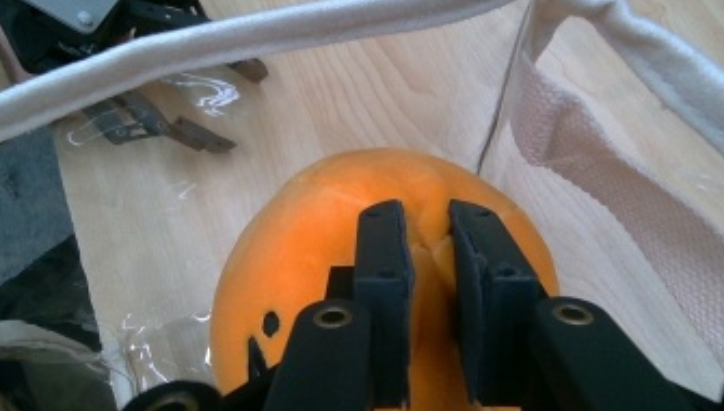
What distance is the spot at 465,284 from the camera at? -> around 8.8 centimetres
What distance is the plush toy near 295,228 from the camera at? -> around 13.0 centimetres
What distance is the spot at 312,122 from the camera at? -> around 32.1 centimetres
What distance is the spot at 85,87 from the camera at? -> around 10.1 centimetres
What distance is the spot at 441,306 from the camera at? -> around 9.5 centimetres
